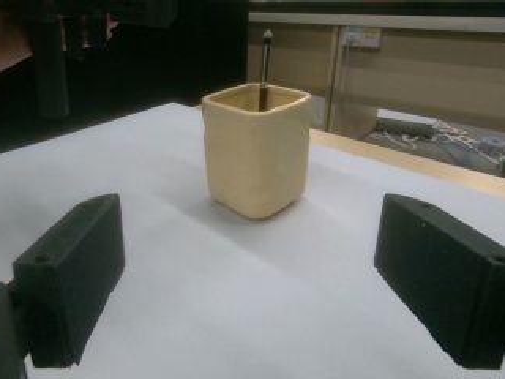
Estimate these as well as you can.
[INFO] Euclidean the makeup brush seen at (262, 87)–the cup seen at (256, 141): 0.095 m
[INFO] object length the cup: 0.141 m
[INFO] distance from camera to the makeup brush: 0.356 m
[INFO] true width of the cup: 0.096 m
